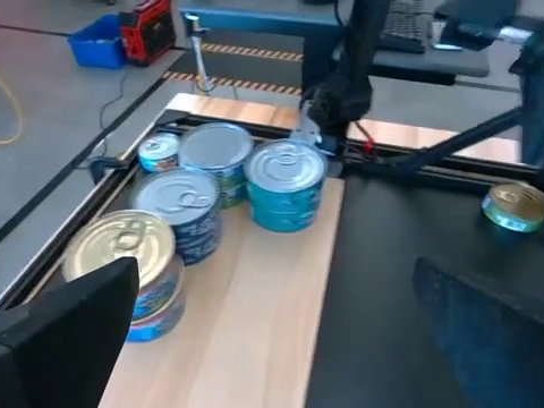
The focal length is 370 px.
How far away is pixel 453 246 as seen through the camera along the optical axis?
585 mm

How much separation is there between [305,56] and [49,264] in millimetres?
759

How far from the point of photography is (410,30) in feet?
3.060

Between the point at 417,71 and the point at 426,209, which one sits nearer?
the point at 426,209

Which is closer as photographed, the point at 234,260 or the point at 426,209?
the point at 234,260

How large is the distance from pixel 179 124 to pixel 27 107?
2.222 m

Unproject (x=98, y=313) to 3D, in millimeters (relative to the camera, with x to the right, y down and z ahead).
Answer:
(-39, 25, 79)

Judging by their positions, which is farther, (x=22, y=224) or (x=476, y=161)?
(x=22, y=224)

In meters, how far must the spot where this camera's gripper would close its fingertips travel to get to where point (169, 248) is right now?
0.201

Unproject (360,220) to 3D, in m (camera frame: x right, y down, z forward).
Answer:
(0.145, 0.027, 0.619)

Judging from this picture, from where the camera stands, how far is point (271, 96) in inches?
96.75

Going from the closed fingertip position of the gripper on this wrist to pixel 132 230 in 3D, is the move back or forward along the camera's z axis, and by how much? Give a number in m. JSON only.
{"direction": "forward", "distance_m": 0.191}

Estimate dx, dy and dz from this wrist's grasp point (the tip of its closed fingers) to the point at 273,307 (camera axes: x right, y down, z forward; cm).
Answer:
(-0.1, 7.8, 23.6)

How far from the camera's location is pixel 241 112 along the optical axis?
0.845 meters

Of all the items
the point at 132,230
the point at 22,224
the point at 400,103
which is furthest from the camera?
the point at 400,103

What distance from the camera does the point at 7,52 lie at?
9.733 feet

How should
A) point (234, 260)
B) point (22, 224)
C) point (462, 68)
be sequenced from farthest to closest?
point (22, 224)
point (462, 68)
point (234, 260)

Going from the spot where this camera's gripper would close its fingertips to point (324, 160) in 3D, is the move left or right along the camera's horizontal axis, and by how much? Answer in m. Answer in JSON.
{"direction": "right", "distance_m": 0.053}

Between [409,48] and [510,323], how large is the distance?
3.159 ft

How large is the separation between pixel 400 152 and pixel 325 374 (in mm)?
450

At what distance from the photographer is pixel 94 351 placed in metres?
0.078

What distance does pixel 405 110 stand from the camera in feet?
7.709

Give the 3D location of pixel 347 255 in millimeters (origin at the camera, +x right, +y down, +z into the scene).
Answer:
(113, 79, 568)

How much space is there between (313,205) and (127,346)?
228 mm

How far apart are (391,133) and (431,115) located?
175.0cm

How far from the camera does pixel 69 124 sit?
2.258 metres

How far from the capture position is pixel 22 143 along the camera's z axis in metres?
2.120
